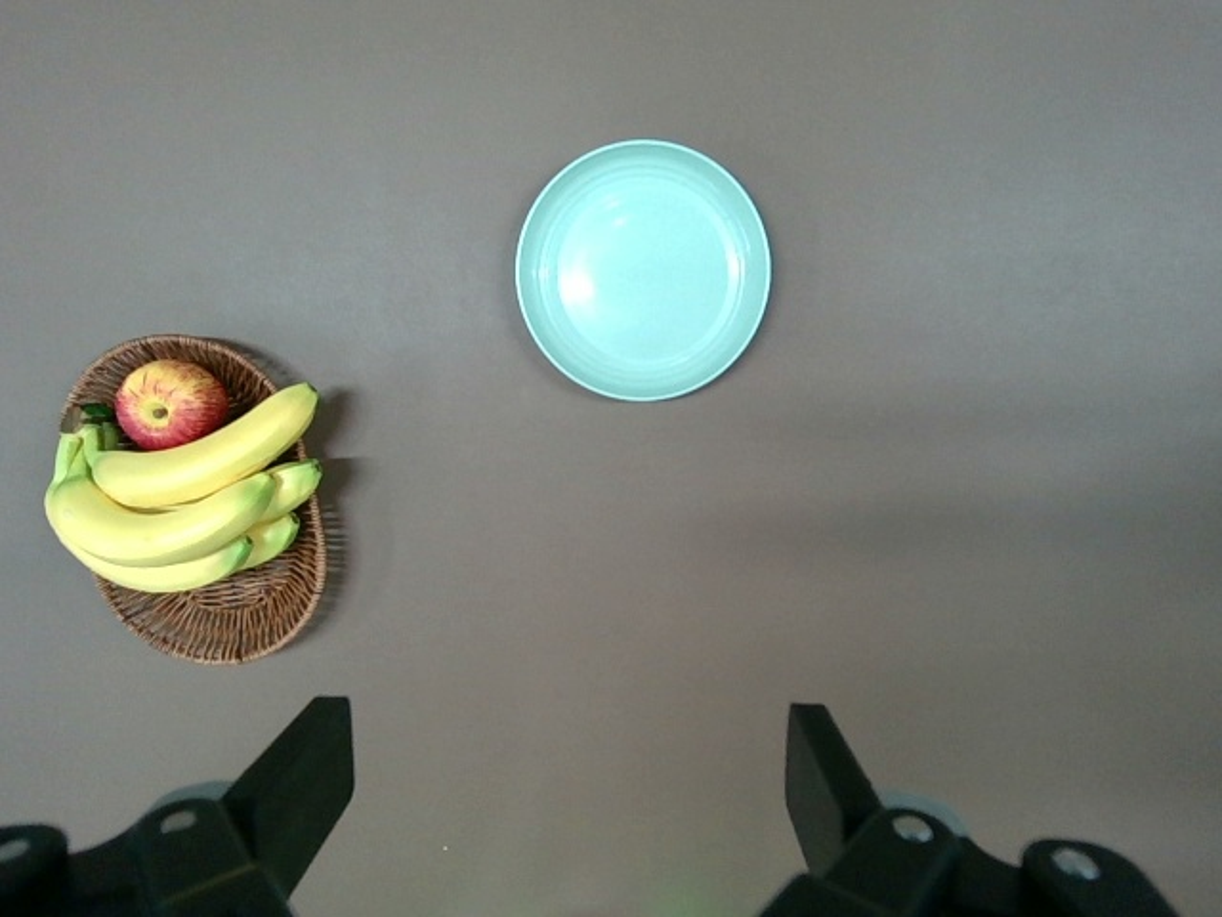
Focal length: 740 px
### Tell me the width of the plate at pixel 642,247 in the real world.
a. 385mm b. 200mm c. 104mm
b

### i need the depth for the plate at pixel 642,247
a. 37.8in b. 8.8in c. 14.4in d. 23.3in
d

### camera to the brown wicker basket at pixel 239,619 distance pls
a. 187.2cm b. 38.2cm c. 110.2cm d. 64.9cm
d

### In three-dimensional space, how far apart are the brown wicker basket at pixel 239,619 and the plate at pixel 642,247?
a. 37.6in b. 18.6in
b

